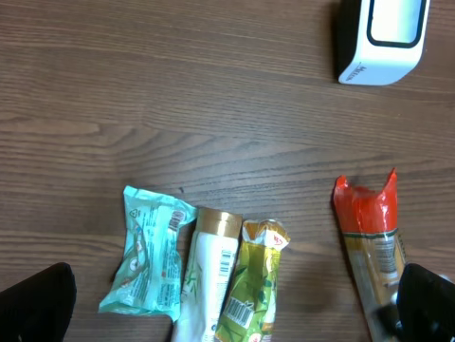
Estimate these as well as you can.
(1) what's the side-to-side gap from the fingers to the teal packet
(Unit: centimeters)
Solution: Left: 2.1 centimetres.
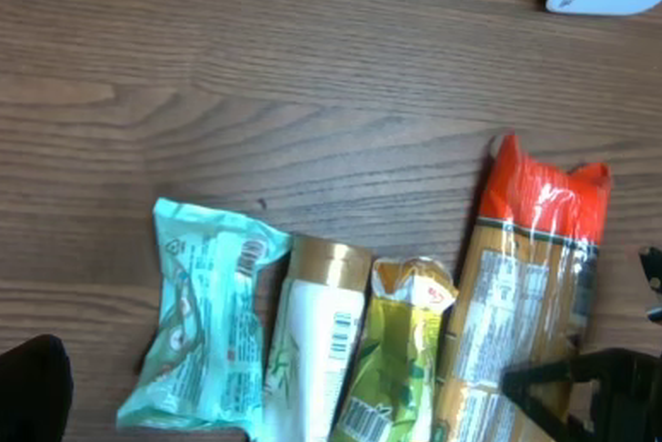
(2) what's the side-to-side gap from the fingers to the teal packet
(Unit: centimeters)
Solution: Left: 2.0 centimetres.
